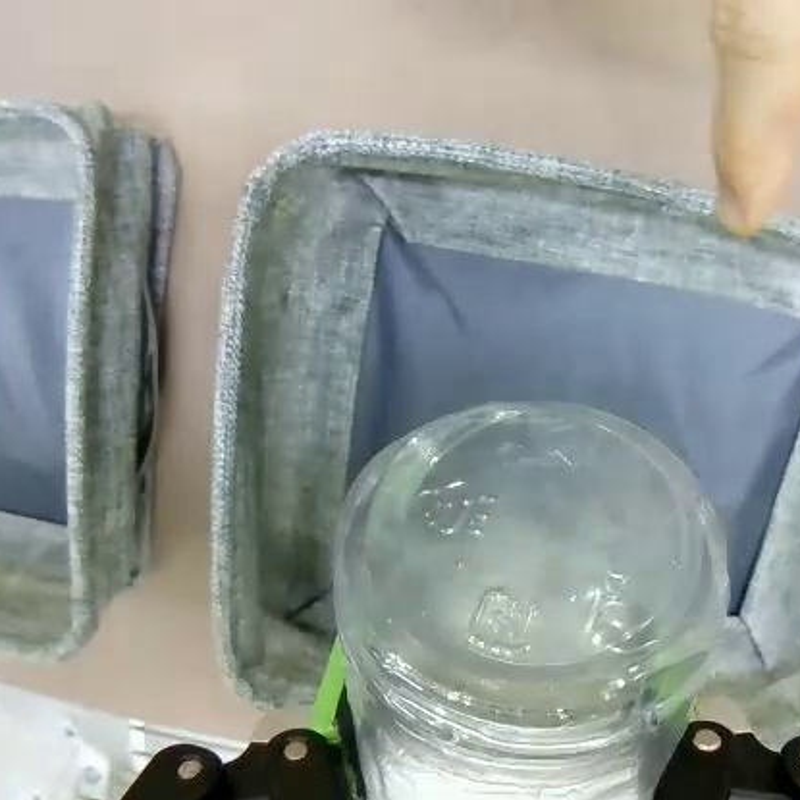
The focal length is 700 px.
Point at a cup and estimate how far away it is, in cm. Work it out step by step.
Location: (529, 579)
Edge pixels: (342, 649), (718, 643)
Span in the image = √((718 − 342)² + (649 − 643)²) = 376 px
Actual span ≈ 5.9 cm
Depth = focal length × actual span ÷ span in the image = 700 × 5.9 ÷ 376 = 11.0 cm
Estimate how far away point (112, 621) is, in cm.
34.0
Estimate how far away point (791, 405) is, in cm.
30.5
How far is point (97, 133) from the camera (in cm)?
19.7
